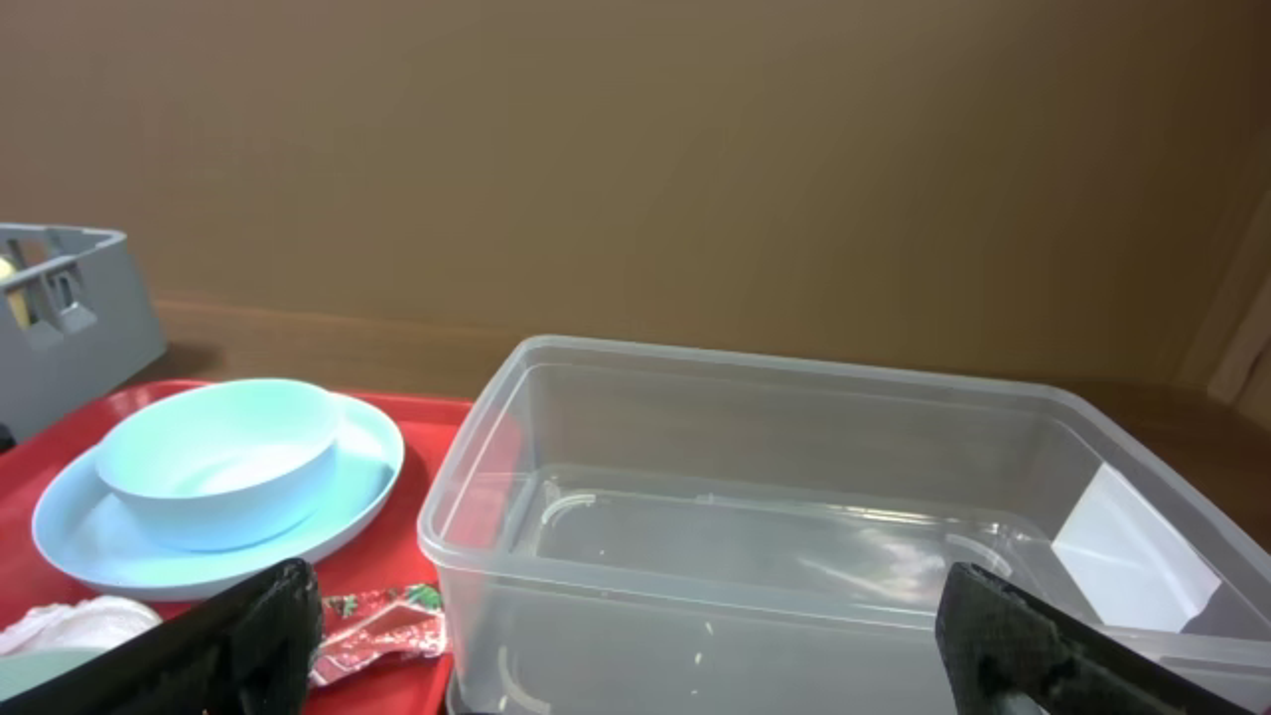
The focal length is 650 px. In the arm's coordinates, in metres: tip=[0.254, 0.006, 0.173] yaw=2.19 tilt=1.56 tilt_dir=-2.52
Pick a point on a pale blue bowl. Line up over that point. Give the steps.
Pale blue bowl: at (219, 459)
Going straight down, the gripper lands: below the image
Offset right in the image ~ -0.247 m
Offset up in the image ~ 0.263 m
Image right, in the arm's axes = (cos(yaw), sin(yaw)) = (cos(2.19), sin(2.19)) = (-0.580, 0.814)
Image up, in the arm's axes = (-sin(yaw), cos(yaw)) = (-0.814, -0.580)
Move = offset right * image right + offset up * image up = -0.247 * (-0.580, 0.814) + 0.263 * (-0.814, -0.580) = (-0.071, -0.354) m
Goal = tip + move = (0.254, 0.006) + (-0.071, -0.354) = (0.183, -0.348) m
Distance to move = sqrt((-0.071)**2 + (-0.354)**2) = 0.361 m
Lined up to begin with (within 0.02 m)? 0.361 >= 0.02, so no
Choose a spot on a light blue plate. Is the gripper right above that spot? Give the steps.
Light blue plate: at (90, 543)
Going straight down, the gripper lands: below the image
Offset right in the image ~ -0.265 m
Offset up in the image ~ 0.181 m
Image right, in the arm's axes = (cos(yaw), sin(yaw)) = (cos(2.19), sin(2.19)) = (-0.580, 0.814)
Image up, in the arm's axes = (-sin(yaw), cos(yaw)) = (-0.814, -0.580)
Move = offset right * image right + offset up * image up = -0.265 * (-0.580, 0.814) + 0.181 * (-0.814, -0.580) = (0.006, -0.321) m
Goal = tip + move = (0.254, 0.006) + (0.006, -0.321) = (0.260, -0.315) m
Distance to move = sqrt(0.006**2 + (-0.321)**2) = 0.321 m
Lined up (within 0.02 m)? 0.321 >= 0.02, so no
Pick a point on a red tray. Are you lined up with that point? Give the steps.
Red tray: at (382, 563)
Going straight down, the gripper lands: below the image
Offset right in the image ~ -0.117 m
Offset up in the image ~ 0.187 m
Image right, in the arm's axes = (cos(yaw), sin(yaw)) = (cos(2.19), sin(2.19)) = (-0.580, 0.814)
Image up, in the arm's axes = (-sin(yaw), cos(yaw)) = (-0.814, -0.580)
Move = offset right * image right + offset up * image up = -0.117 * (-0.580, 0.814) + 0.187 * (-0.814, -0.580) = (-0.084, -0.204) m
Goal = tip + move = (0.254, 0.006) + (-0.084, -0.204) = (0.170, -0.198) m
Distance to move = sqrt((-0.084)**2 + (-0.204)**2) = 0.221 m
Lined up (within 0.02 m)? 0.221 >= 0.02, so no
